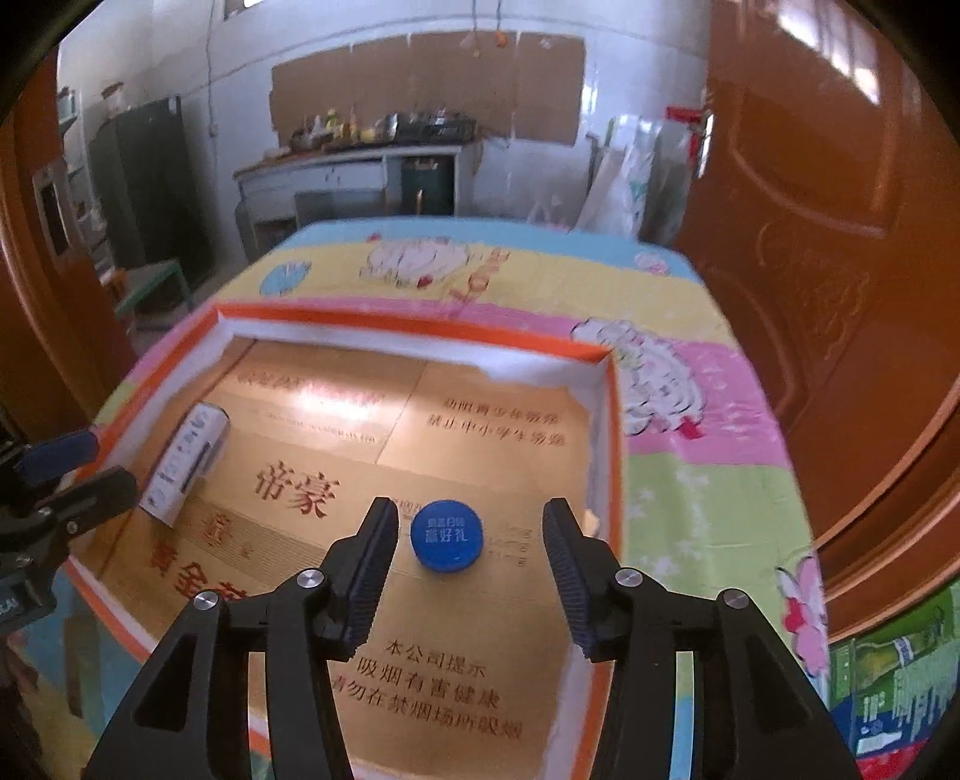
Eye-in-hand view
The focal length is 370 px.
depth to the blue cap (millimetres): 142
the blue cap aperture needed (millimetres): 29
